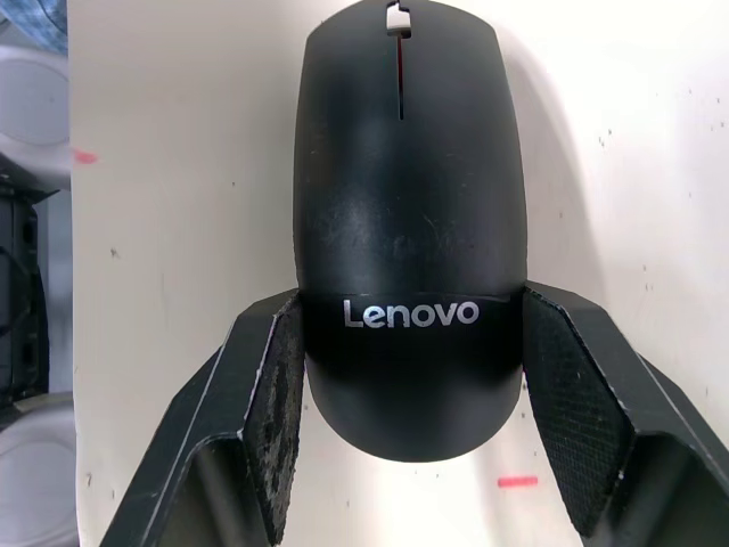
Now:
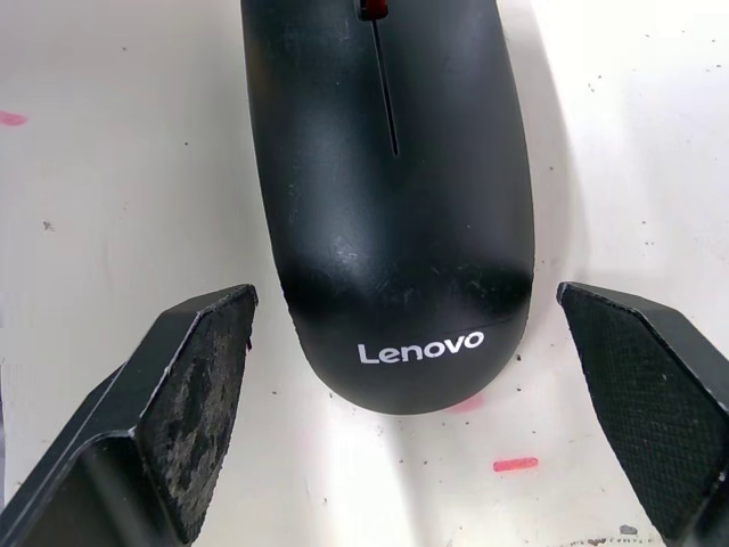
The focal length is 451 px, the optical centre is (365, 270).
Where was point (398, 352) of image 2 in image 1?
moved
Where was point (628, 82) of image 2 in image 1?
[637, 135]
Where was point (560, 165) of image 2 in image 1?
[571, 212]
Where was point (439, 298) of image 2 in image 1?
moved
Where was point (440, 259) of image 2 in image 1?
moved
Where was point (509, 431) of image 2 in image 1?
[514, 451]
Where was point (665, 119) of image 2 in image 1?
[672, 170]
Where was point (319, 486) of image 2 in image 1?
[342, 490]
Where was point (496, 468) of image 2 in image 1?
[499, 485]
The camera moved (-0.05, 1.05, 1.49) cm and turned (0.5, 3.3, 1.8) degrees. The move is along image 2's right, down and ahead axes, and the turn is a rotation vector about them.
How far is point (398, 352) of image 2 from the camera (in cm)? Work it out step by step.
Match in image 1: it moved, so can't triangulate
Depth ≈ 9.3 cm
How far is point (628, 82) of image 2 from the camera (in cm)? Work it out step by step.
Match in image 1: (637, 135)
Lens distortion: small
Without the rotation = (637, 135) rotated by (-0.5, -3.3, -1.8) degrees = (598, 136)
Disparity in y = 136 - 82 = 54 px
Pixels from centre = 136 - 270 = -134 px
Depth = (focal length * move down - pixels from centre * move ahead) / disparity = (451 * 1.05 - (-134) * 1.49) / 54 = (473.55 - (-199.66)) / 54 = 673.21 / 54 = 12.5 cm
